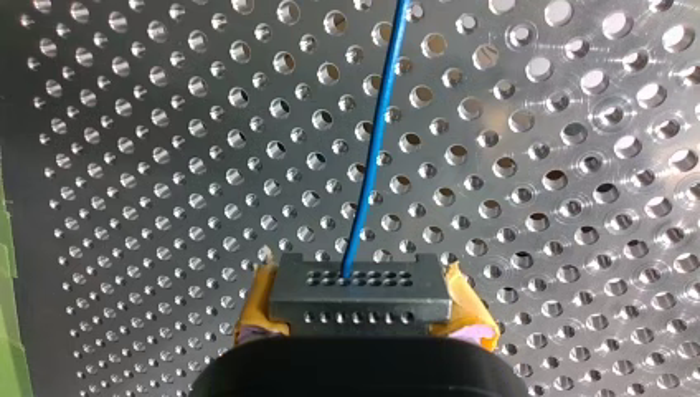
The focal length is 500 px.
Q: Camera distance of the spot at pixel column 626, row 349?
[1] 11.3 cm
[2] 22.9 cm
[3] 5.6 cm
A: [2] 22.9 cm
Q: Looking at this photo, what's the depth of the spot at pixel column 91, row 167?
[1] 17.0 cm
[2] 66.5 cm
[3] 42.2 cm
[4] 26.8 cm
A: [4] 26.8 cm
Q: How much further from the lens than the spot at pixel column 291, row 91 is the spot at pixel column 33, row 306?
[1] 22.5 cm
[2] 11.9 cm
A: [2] 11.9 cm
Q: In the actual world, the spot at pixel column 626, row 349 is how far from the spot at pixel column 291, row 91?
[1] 8.9 cm
[2] 19.1 cm
[3] 41.0 cm
A: [2] 19.1 cm
Q: camera to the spot at pixel column 610, row 65 distance pls
[1] 85.5 cm
[2] 17.9 cm
[3] 39.1 cm
A: [2] 17.9 cm
